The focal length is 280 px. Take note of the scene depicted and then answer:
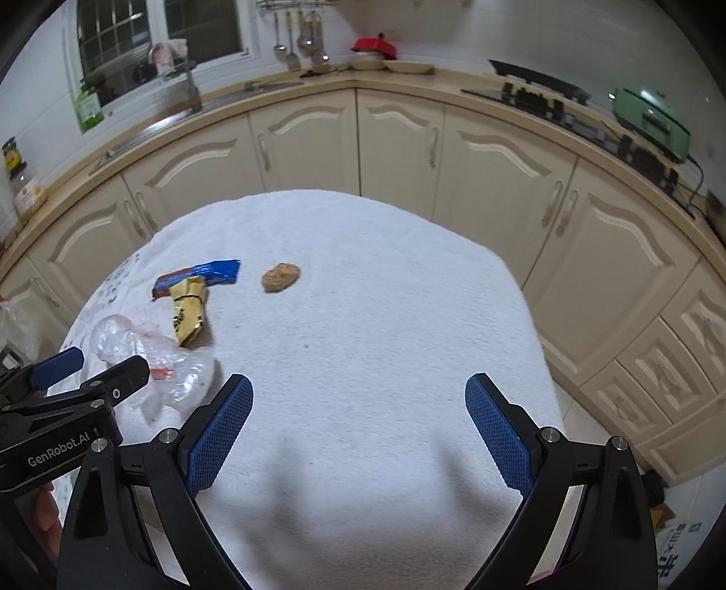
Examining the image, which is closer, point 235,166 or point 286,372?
point 286,372

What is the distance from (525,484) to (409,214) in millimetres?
298

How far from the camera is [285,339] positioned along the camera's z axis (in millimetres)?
216

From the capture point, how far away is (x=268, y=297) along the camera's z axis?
0.244m

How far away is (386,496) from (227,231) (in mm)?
318

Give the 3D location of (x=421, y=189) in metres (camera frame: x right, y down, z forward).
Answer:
(0.225, -0.377, 0.900)

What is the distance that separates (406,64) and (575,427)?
167.0cm

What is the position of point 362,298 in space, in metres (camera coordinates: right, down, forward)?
(0.005, 0.000, 0.238)

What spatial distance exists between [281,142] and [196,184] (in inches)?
12.10

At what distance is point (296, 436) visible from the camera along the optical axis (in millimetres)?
166

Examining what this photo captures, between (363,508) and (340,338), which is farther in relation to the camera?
(340,338)

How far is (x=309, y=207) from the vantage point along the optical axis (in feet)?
1.081

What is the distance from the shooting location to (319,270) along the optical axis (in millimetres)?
261

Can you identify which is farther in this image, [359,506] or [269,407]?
[269,407]

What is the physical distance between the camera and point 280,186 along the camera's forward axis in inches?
35.61

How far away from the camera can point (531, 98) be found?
554 mm

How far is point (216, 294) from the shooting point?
24.9cm
